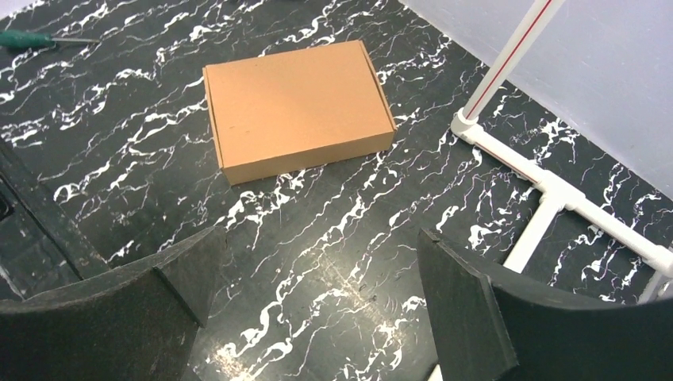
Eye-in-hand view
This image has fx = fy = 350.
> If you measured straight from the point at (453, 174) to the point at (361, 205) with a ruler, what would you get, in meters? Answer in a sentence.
The straight-line distance between the point at (453, 174) and the point at (361, 205) is 0.164 m.
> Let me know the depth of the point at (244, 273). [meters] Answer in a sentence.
The range from the camera to the point at (244, 273) is 0.486 m.
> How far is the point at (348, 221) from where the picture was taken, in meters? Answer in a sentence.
From the lens, the point at (348, 221) is about 0.524 m away.
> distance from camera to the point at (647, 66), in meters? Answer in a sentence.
The point at (647, 66) has a depth from the camera of 0.479 m.
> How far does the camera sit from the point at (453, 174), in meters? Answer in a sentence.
The range from the camera to the point at (453, 174) is 0.565 m.
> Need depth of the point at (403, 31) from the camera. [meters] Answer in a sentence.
Along the camera's viewing axis, the point at (403, 31) is 0.670 m out.
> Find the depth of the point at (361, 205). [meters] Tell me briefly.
The point at (361, 205) is at a depth of 0.534 m.
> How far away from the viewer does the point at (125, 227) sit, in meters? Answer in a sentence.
The image puts the point at (125, 227) at a depth of 0.498 m.
